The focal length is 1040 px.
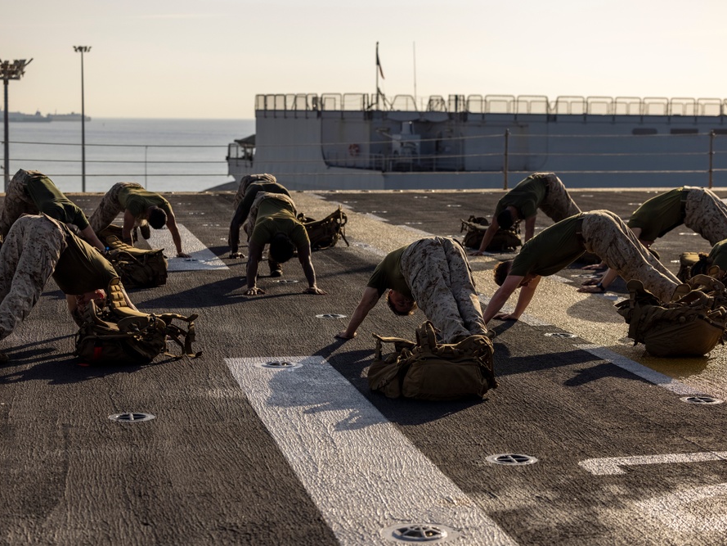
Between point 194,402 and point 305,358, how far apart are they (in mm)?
1602

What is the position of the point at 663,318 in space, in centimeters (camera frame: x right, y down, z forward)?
(256, 38, 887)

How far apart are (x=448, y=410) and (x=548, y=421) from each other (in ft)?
2.32

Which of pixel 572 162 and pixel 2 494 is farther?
pixel 572 162

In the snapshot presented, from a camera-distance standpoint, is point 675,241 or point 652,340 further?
point 675,241

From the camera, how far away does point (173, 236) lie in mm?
14726

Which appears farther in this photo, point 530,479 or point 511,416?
point 511,416

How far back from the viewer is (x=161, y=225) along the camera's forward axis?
14359 millimetres

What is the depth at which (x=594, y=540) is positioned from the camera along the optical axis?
500cm

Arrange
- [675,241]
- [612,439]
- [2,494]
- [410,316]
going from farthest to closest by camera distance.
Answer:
1. [675,241]
2. [410,316]
3. [612,439]
4. [2,494]

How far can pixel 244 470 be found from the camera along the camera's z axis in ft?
19.7

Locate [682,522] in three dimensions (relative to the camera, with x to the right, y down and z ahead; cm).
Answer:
(160, 125, 521)

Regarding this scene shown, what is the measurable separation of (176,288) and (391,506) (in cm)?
755

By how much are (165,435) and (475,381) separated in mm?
2240

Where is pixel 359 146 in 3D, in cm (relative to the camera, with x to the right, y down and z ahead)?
(-27, -842, 6957)

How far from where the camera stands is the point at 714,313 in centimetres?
883

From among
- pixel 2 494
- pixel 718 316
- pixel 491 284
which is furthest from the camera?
pixel 491 284

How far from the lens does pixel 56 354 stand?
350 inches

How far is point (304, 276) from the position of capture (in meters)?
13.5

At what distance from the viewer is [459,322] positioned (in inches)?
314

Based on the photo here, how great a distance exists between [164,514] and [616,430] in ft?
10.0

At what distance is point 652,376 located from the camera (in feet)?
27.3

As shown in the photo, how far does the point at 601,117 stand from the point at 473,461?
68.2m
